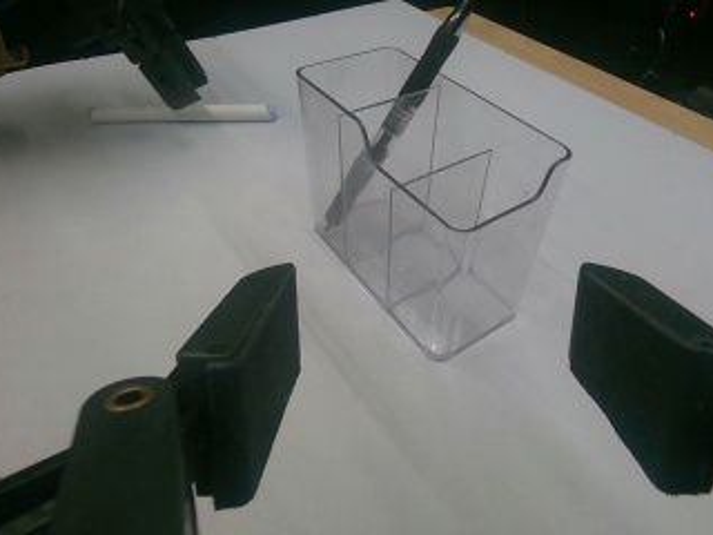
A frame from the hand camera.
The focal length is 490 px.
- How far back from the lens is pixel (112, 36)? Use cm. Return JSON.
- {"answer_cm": 31.2}
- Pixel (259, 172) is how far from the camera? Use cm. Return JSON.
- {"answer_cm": 35.3}
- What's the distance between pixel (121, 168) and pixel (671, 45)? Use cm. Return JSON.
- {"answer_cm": 217.5}
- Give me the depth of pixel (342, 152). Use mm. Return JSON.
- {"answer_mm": 226}
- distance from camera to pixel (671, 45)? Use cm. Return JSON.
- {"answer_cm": 181.2}
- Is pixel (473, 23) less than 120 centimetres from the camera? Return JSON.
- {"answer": true}
